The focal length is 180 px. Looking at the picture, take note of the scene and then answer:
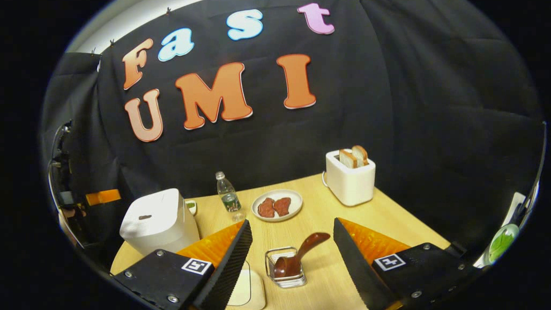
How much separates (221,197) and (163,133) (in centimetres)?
54.8

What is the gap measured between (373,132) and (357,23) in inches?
30.25

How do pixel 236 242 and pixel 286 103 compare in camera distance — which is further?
pixel 286 103

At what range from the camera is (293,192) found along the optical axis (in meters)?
0.69

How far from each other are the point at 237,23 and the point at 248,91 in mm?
450

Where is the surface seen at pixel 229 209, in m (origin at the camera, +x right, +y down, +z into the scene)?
(-0.168, 0.221, 0.573)

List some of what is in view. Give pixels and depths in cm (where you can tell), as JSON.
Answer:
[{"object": "toaster", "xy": [350, 177], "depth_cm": 48.4}, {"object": "chopstick holder", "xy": [291, 282]}, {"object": "worktop", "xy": [406, 223], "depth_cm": 35.1}, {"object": "pale container", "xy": [250, 285]}, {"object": "water bottle", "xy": [228, 196]}, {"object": "rice cooker", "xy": [158, 223], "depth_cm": 33.5}]

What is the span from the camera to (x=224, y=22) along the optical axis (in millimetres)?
601

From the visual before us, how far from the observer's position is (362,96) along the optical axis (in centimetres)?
79.2

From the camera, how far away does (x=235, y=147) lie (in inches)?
33.02

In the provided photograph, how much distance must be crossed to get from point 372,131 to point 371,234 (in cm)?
92.7

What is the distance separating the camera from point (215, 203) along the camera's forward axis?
75.7 cm

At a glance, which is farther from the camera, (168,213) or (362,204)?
(362,204)

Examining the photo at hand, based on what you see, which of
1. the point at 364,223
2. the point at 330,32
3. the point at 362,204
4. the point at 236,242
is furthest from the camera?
the point at 330,32

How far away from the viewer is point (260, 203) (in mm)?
680

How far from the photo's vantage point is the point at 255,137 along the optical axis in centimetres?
82.9

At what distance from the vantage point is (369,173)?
18.65 inches

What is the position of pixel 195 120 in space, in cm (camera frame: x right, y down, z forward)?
(-39.7, -18.7, 76.9)
